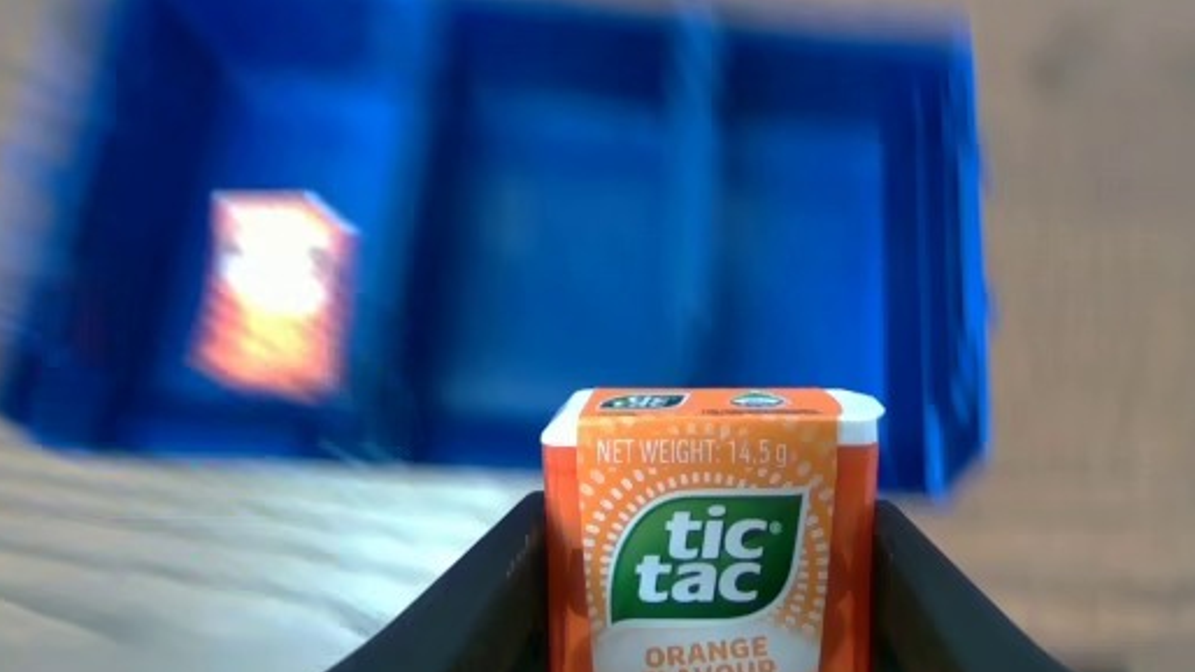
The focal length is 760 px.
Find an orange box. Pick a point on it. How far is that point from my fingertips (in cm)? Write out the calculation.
Where the fingertips would meet: pixel (696, 546), depth ≈ 9.6 cm
Orange box: pixel (707, 482), depth ≈ 7.2 cm
Ahead = object depth - fingertip depth = 7.2 - 9.6 = -2.4 cm
Right of the fingertips ≈ 0.1 cm
Down from the fingertips ≈ -1.5 cm
Distance = √(ahead² + right² + down²) = √((-2.4)² + 0.1² + (-1.5)²) = 2.8 cm
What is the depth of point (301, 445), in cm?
25.8
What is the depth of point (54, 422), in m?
0.226
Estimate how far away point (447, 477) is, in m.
0.294
